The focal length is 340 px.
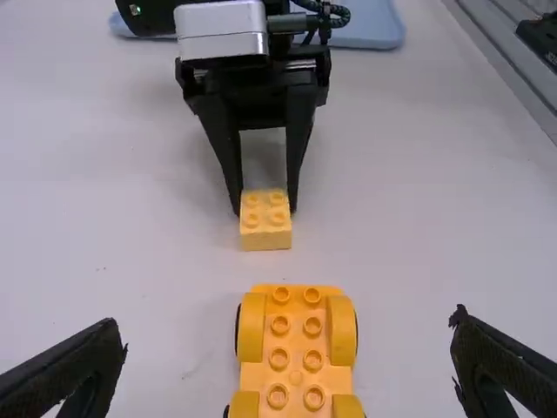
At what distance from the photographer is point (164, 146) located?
0.954 feet

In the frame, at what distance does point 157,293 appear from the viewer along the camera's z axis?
0.663 feet

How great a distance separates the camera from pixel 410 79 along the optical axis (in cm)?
38.3

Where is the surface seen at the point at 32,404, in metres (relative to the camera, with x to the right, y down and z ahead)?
(-0.047, 0.036, 0.063)

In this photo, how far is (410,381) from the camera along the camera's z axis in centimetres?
17.4

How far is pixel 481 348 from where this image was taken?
0.081 meters

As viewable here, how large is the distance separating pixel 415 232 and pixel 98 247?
8.45 inches

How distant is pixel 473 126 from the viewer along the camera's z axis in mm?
327

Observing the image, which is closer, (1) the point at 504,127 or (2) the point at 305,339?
(2) the point at 305,339

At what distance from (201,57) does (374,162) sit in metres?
0.174

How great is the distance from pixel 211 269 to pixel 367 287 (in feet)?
0.320

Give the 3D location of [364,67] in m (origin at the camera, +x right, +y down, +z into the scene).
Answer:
(0.092, -0.171, 0.399)

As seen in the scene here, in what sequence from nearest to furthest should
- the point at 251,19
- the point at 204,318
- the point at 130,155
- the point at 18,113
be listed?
the point at 251,19, the point at 204,318, the point at 130,155, the point at 18,113

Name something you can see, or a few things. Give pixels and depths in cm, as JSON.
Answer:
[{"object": "yellow four-stud brick", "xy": [266, 233], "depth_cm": 21.2}]

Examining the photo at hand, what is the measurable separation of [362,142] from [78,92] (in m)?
0.289

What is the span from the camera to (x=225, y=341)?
0.185 meters

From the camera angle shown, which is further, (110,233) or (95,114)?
(95,114)

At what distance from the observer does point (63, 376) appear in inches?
2.80
